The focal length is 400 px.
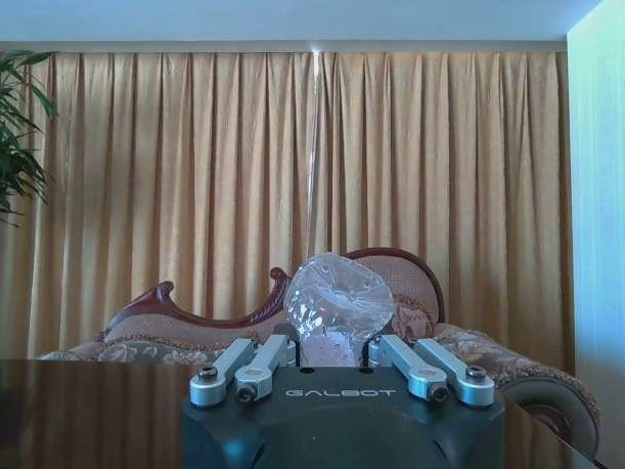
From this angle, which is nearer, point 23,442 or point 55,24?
point 23,442

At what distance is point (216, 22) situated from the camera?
2.122 meters

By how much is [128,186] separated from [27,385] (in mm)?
2103

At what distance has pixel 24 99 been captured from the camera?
2569 millimetres

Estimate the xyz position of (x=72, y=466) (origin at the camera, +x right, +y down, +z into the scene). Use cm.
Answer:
(-25.5, 24.6, 41.2)

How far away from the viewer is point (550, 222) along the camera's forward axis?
248.1cm

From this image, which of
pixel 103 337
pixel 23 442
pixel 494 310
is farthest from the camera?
pixel 494 310

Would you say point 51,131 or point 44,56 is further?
point 51,131

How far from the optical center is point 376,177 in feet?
8.416

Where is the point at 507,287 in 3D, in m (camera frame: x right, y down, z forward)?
(1.204, 0.326, 2.463)

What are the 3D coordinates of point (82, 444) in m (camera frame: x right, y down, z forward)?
(-0.271, 0.248, 0.459)

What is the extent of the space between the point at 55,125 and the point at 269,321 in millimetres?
1969

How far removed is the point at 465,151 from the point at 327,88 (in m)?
0.963

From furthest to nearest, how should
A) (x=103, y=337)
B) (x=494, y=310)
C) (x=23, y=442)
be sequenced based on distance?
(x=494, y=310) → (x=103, y=337) → (x=23, y=442)

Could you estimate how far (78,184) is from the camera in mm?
2547

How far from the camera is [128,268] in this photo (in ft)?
8.356

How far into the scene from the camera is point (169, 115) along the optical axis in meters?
2.578

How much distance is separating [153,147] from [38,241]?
94.5 centimetres

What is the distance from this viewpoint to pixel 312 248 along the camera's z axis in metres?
2.471

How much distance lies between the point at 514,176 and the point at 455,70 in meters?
0.779

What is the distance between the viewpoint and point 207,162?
99.82 inches

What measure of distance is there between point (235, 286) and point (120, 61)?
1.650 m

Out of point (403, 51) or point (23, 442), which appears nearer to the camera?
point (23, 442)
